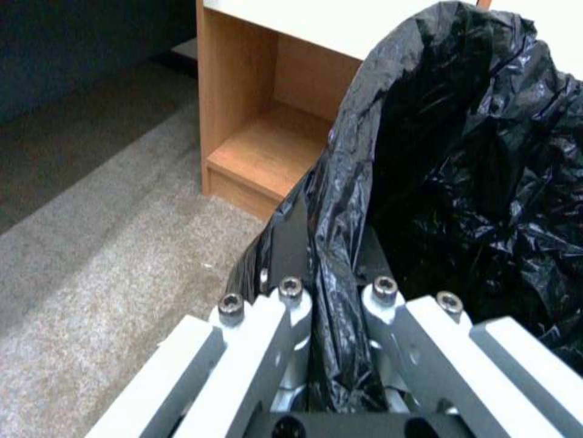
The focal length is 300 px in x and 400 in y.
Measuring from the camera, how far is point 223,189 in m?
0.60

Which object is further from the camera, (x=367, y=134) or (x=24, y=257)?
(x=24, y=257)

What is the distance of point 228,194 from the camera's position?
1.957ft

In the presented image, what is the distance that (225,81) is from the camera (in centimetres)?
55.5

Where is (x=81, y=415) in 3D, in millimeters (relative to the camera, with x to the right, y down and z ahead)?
(-242, 170, 343)

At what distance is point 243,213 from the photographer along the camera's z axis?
23.23 inches

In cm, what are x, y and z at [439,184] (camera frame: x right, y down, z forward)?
(9.9, -1.8, 19.6)

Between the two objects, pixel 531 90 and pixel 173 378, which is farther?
pixel 531 90

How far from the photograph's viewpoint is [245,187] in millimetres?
575

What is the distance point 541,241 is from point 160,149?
693 millimetres

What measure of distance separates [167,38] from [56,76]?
20.9 cm

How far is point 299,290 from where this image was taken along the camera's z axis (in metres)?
0.09

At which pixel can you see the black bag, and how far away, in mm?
(462, 158), 187 mm

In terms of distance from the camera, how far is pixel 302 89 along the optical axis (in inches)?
29.61

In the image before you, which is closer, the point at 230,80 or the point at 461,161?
the point at 461,161

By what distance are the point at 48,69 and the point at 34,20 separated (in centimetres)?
4.2

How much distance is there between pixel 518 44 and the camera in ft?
0.51

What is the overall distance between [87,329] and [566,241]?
51.4cm
